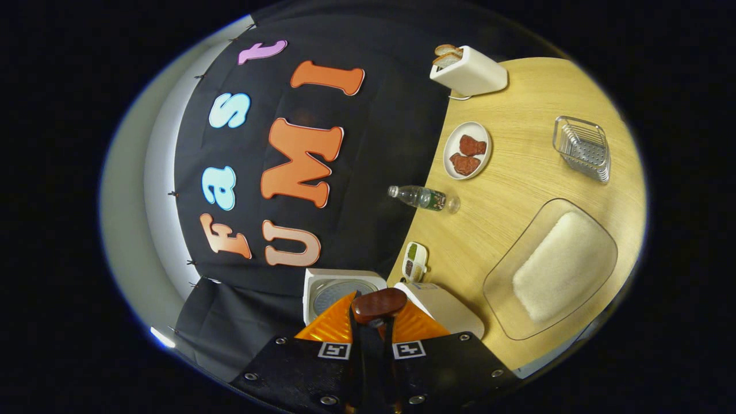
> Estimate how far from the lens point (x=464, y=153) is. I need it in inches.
approx. 19.0 in
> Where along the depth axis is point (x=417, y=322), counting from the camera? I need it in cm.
approx. 8.7 cm
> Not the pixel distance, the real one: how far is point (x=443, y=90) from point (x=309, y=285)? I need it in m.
approx. 0.950 m
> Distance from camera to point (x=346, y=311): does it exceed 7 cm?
yes
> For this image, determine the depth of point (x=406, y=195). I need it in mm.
approx. 473 mm
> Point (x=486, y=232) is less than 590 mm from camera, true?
yes
